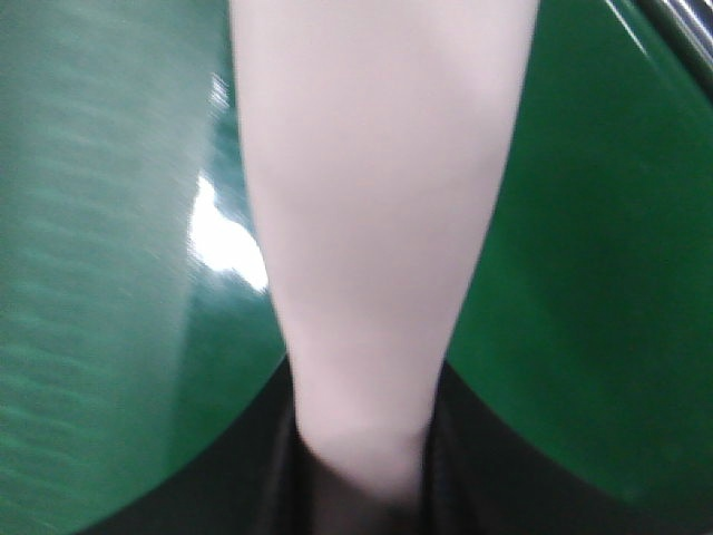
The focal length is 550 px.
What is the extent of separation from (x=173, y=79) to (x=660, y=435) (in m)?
0.354

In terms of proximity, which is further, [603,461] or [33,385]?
[33,385]

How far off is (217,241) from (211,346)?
0.064 metres

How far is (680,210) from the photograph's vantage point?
31.6 centimetres

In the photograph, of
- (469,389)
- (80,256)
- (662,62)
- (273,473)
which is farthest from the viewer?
(80,256)

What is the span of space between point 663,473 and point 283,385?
1.003 feet

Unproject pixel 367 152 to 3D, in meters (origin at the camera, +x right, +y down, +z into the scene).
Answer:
(0.001, -0.013, 0.071)

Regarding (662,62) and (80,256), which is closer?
(662,62)

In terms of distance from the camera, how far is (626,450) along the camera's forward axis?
0.318 m

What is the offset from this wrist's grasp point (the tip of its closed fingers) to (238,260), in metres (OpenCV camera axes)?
(-0.073, -0.024, 0.216)

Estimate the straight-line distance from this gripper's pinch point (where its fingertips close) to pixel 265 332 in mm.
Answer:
223

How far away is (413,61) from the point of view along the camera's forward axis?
0.219ft

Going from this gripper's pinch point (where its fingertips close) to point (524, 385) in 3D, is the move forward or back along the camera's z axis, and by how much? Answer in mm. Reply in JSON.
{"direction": "forward", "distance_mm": 202}

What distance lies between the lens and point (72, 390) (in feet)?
1.126

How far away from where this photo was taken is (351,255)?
0.254 feet

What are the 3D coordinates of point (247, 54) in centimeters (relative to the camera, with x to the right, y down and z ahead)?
(-1.4, -2.4, 6.9)

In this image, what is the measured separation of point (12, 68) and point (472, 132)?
0.370m

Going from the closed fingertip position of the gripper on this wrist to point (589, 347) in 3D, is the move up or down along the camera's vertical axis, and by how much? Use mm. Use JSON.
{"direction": "down", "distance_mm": 26}

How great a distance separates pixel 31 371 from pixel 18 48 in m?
0.202

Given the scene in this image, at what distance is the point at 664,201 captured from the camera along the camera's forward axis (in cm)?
31.7

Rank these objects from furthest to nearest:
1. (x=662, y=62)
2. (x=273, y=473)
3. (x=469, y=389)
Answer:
(x=662, y=62) → (x=469, y=389) → (x=273, y=473)

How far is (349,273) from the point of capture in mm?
79

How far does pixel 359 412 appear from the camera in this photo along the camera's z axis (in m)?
0.090

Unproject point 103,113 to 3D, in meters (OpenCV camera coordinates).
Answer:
(-0.157, -0.084, 0.341)

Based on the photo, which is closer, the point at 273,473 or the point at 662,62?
the point at 273,473

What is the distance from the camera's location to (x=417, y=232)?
77mm

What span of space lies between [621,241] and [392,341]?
0.903 feet
